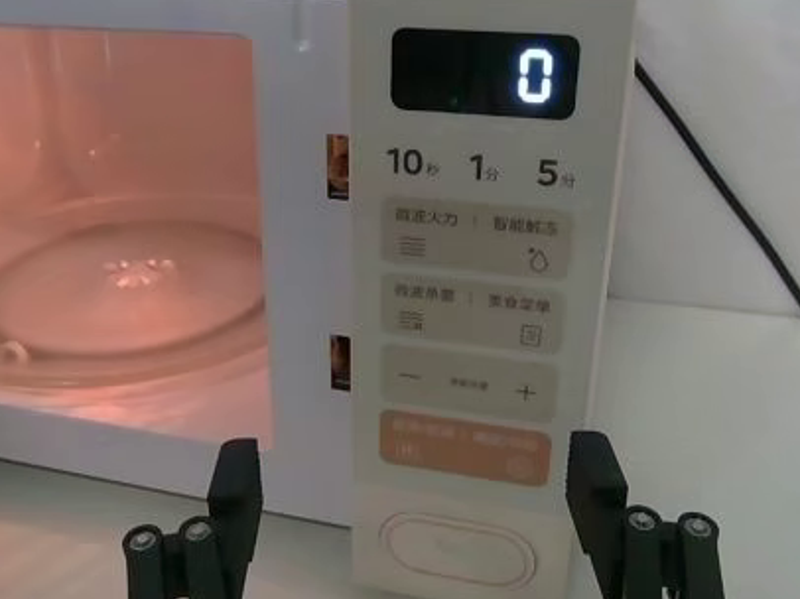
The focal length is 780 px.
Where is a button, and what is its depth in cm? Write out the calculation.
Location: (456, 548)
Edge pixels: (380, 535), (535, 566)
Apparent span = sqrt((535 - 380)**2 + (566 - 535)**2) = 158 px
Real span ~ 5.7 cm
Distance from the camera = focal length * real span / apparent span = 780 * 5.7 / 158 = 28.1 cm
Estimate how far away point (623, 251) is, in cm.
55.1
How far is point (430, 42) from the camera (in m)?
0.220
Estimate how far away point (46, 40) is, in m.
0.570
